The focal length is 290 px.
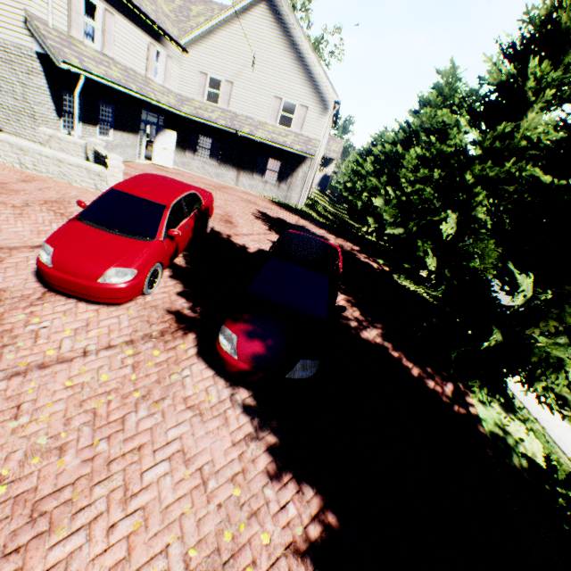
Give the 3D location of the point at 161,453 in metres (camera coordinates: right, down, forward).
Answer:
(-1.61, 2.18, 3.70)

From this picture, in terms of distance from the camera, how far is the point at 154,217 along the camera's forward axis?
609 cm

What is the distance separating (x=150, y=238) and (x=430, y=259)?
9233 mm

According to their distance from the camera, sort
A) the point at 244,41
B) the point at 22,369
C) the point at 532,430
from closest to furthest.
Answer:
the point at 22,369, the point at 532,430, the point at 244,41

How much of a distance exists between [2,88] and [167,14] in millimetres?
12729

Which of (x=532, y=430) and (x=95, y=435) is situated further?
(x=532, y=430)

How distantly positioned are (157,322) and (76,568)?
11.3 ft

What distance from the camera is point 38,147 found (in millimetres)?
8656

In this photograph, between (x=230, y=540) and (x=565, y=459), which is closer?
(x=230, y=540)

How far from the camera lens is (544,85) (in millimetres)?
8586

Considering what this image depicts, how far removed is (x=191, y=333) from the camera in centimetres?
553

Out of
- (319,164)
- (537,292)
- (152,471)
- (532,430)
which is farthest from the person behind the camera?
(319,164)

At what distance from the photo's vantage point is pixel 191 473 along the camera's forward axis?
11.8 ft

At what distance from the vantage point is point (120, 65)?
13500mm

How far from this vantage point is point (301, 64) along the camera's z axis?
17.3 metres

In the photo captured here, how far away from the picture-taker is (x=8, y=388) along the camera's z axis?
3.85 m

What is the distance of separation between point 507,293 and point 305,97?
16827 mm

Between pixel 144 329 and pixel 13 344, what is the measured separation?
1810mm

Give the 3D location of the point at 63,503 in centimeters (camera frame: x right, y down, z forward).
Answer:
(-238, 234, 306)

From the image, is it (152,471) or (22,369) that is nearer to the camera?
(152,471)

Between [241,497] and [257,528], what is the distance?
369 millimetres

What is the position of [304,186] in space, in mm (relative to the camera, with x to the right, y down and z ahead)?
(1260, -6533, 18750)

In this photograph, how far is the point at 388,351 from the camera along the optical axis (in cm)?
676
